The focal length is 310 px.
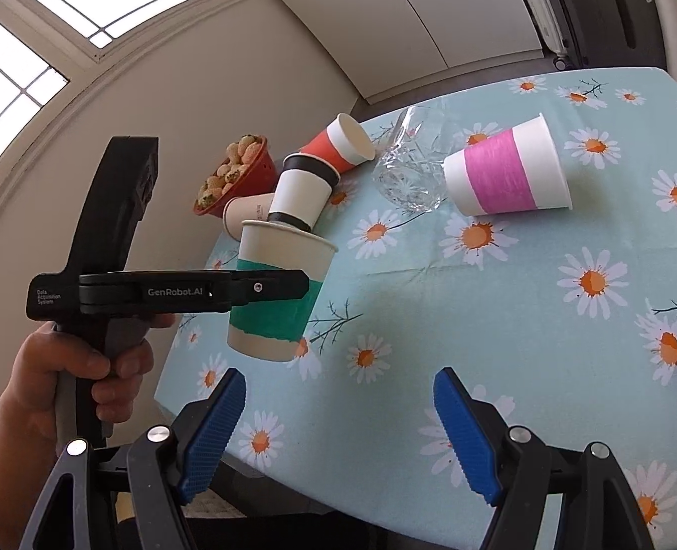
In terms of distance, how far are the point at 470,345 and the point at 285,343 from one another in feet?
0.426

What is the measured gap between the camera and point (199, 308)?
13.8cm

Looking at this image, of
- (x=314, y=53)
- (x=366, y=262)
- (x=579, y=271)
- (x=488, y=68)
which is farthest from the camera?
(x=314, y=53)

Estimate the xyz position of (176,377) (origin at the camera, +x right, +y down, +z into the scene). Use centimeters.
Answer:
(-24.4, 15.1, 40.0)

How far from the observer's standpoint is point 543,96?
0.263m

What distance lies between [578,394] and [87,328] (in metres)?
0.292

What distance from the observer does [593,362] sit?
0.438 feet

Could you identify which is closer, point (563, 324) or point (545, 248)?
point (563, 324)

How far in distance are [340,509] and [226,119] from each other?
106.4 cm

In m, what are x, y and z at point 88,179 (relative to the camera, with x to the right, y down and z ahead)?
(-0.610, -0.247, 0.542)

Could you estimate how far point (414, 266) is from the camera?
10.15 inches

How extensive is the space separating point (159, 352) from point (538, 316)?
796 mm

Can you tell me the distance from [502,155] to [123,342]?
10.90 inches

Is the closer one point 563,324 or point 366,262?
point 563,324

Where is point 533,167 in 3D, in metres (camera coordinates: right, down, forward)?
(0.130, -0.074, 0.167)

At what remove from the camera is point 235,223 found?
0.406m

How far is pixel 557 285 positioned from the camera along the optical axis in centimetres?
17.3

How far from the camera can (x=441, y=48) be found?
1.123 meters

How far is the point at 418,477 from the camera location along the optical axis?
0.533 feet

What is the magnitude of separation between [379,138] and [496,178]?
0.260 metres

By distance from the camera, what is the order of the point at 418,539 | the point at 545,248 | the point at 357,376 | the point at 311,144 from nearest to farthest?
the point at 418,539, the point at 545,248, the point at 357,376, the point at 311,144

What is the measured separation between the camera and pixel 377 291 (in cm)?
26.8

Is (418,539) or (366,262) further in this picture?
(366,262)
